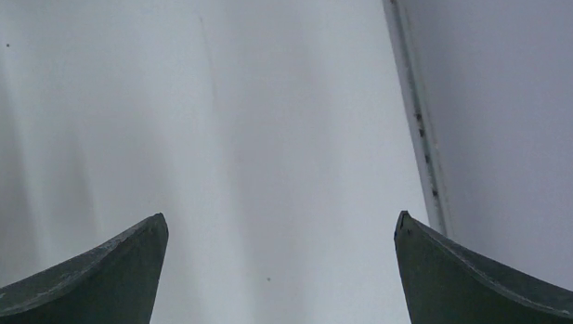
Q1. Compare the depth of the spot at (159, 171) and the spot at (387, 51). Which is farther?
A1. It would be the spot at (387, 51).

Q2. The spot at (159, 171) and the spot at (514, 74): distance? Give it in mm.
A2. About 368 mm, straight-line.

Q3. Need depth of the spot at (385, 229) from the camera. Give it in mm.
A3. I'd estimate 467 mm.

